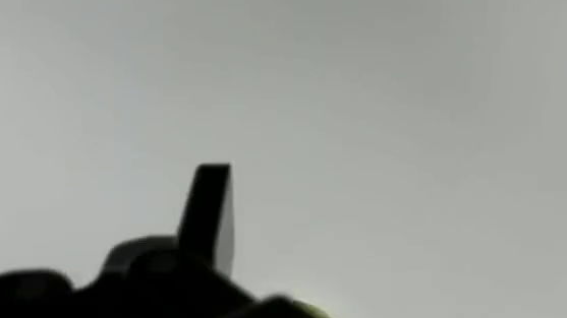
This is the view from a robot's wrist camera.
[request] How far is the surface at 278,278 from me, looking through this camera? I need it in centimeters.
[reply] 57.8 cm.
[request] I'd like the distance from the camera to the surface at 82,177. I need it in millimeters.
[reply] 565 mm.
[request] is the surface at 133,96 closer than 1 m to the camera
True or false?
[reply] True.
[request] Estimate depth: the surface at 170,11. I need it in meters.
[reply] 0.506 m.
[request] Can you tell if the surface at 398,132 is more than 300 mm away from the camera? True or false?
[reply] True.
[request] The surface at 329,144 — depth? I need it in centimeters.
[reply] 52.8 cm.
